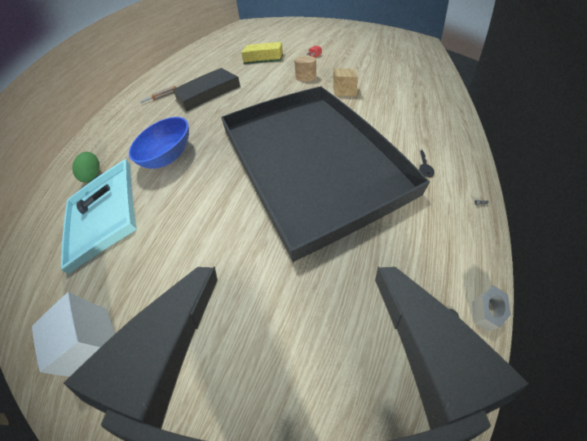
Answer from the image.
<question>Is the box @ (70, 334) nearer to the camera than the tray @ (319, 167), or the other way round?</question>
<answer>box</answer>
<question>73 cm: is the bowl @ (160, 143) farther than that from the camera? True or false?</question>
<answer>false</answer>
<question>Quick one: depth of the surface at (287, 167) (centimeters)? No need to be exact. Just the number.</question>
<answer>30</answer>
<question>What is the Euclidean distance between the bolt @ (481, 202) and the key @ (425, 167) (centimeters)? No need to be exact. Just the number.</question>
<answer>9</answer>
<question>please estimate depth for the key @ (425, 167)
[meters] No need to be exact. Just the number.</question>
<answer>0.29</answer>
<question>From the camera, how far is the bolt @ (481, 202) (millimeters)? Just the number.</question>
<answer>251</answer>
